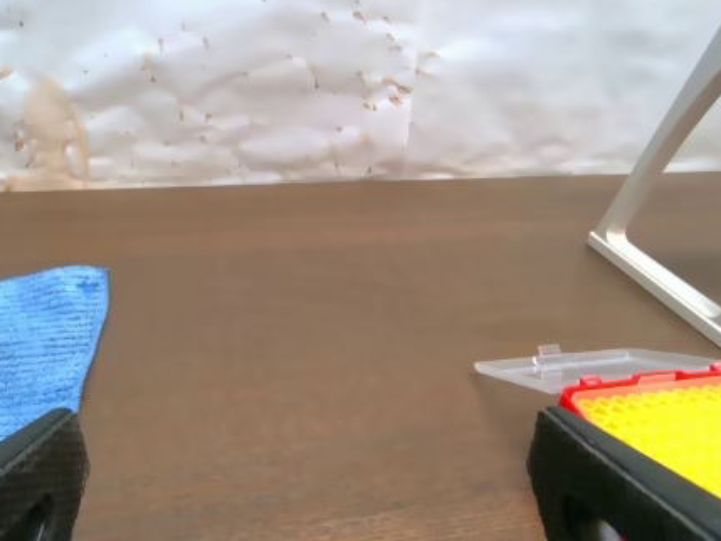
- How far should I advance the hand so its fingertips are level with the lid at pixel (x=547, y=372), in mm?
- 228 millimetres
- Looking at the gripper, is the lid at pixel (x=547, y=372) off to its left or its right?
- Right
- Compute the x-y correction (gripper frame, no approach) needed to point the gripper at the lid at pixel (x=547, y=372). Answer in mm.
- Right 157 millimetres; down 170 millimetres
